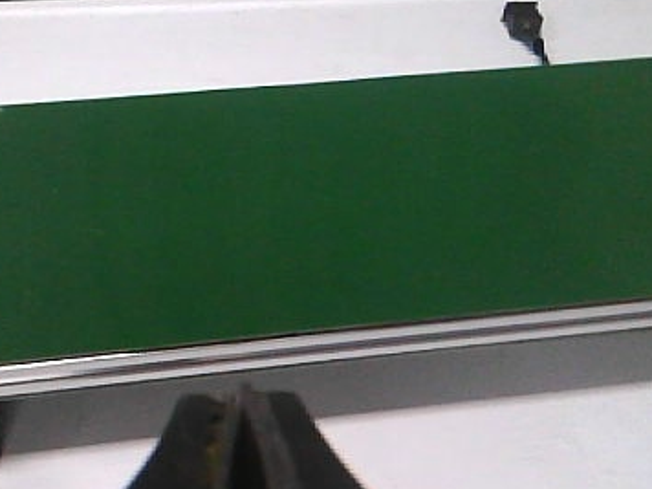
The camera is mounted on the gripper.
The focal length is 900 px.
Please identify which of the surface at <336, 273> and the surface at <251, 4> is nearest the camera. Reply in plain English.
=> The surface at <336, 273> is in front.
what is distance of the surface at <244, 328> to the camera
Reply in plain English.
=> Around 35.7 cm.
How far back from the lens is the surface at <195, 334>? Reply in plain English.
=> Looks like 35.3 cm.
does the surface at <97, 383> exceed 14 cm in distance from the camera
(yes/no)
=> yes
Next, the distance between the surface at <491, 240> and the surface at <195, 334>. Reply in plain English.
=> 13.7 cm or so.
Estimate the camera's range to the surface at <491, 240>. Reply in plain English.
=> I'd estimate 40.0 cm.
